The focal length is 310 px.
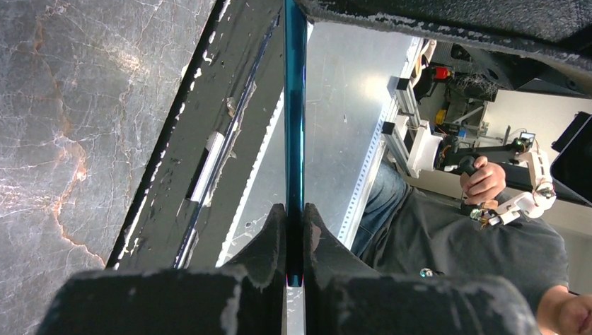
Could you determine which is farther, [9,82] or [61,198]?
[61,198]

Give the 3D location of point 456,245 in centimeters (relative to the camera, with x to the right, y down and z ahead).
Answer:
(46.3, 22.6, 87.0)

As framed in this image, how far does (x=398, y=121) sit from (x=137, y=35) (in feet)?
2.30

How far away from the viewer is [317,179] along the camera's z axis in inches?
19.65

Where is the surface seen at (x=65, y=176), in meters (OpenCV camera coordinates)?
(-0.149, 0.006, 0.198)

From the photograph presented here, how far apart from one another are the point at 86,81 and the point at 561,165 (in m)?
0.28

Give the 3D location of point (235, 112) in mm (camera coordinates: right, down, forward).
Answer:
(-60, -55, 306)

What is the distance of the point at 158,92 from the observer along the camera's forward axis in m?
0.24

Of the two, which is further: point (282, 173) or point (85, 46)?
point (282, 173)

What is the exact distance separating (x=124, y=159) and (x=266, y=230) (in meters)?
0.17

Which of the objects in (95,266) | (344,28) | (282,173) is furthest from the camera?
(344,28)

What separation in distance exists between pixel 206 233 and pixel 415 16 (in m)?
0.29

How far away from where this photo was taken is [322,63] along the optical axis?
1.376ft

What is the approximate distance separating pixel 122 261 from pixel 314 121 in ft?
0.96

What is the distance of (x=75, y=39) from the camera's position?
18.4cm

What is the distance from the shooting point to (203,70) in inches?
10.41

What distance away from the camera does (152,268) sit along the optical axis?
27.1 centimetres

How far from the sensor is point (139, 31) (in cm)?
21.3

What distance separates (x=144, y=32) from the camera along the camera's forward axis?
0.709ft

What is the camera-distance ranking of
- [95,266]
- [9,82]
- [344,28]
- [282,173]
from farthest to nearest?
1. [344,28]
2. [282,173]
3. [95,266]
4. [9,82]

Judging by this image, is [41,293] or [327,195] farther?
[327,195]

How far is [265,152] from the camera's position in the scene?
36.3 centimetres

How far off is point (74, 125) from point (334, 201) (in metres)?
0.45
